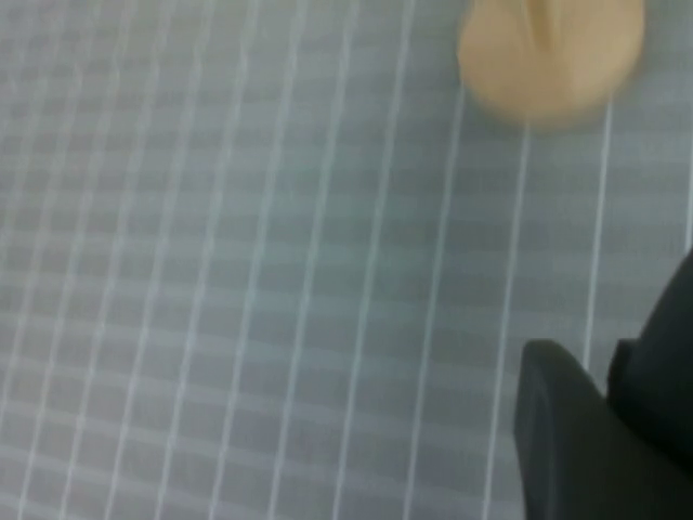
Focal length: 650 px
* **camera-to-point (20, 267) distance (inches):** 24.5
* **point (479, 329) depth estimate (inches):** 15.8
* **far object point (310, 206) vs point (441, 404):** point (310, 206)
* **farther of point (326, 178) and point (423, 469):** point (326, 178)
* **point-to-point distance point (310, 206)–point (326, 178) (inches):** 0.9
* **Euclidean point (82, 244)–point (441, 404) (inches):** 14.3
